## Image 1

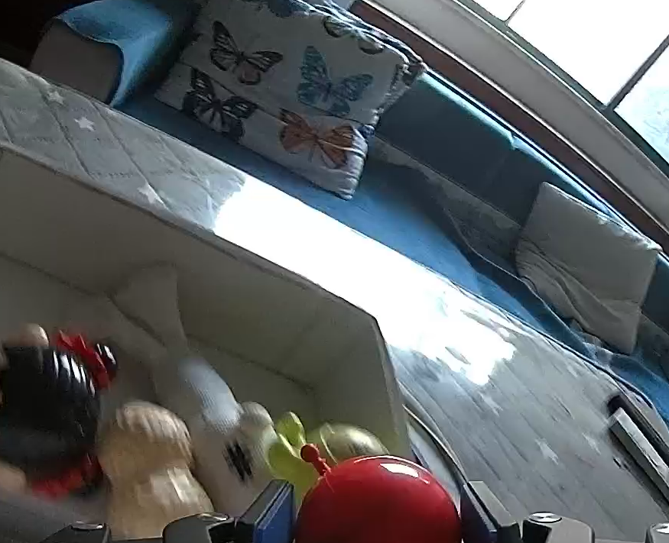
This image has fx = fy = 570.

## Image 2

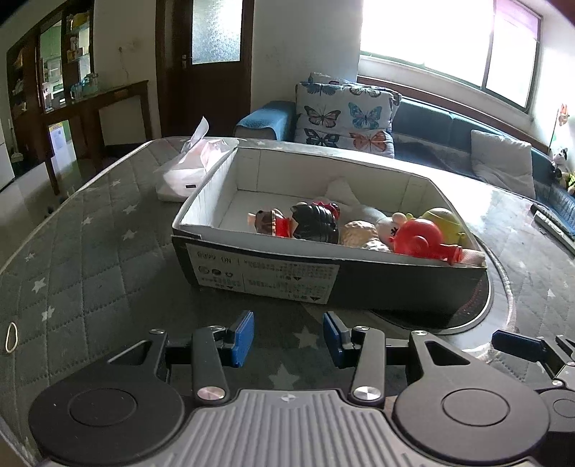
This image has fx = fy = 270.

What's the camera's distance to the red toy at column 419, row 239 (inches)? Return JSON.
{"estimate_in": 7.9}
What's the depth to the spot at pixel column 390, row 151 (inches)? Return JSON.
{"estimate_in": 55.6}
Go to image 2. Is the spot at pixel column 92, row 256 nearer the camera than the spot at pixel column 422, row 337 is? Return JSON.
{"estimate": false}
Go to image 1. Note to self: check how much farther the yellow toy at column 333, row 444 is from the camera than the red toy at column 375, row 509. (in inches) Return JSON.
{"estimate_in": 4.0}
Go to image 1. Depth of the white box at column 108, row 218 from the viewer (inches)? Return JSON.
{"estimate_in": 11.6}
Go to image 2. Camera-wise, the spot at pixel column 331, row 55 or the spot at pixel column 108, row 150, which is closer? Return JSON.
{"estimate": "spot at pixel column 331, row 55"}
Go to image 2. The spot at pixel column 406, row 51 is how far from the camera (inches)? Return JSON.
{"estimate_in": 71.6}
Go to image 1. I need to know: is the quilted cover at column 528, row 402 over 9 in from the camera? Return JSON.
{"estimate": true}
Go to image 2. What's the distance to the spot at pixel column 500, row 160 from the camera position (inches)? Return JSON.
{"estimate_in": 54.6}
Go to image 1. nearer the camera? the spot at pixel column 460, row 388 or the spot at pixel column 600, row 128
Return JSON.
{"estimate": "spot at pixel column 460, row 388"}
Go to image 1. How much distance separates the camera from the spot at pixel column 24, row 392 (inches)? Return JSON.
{"estimate_in": 7.5}
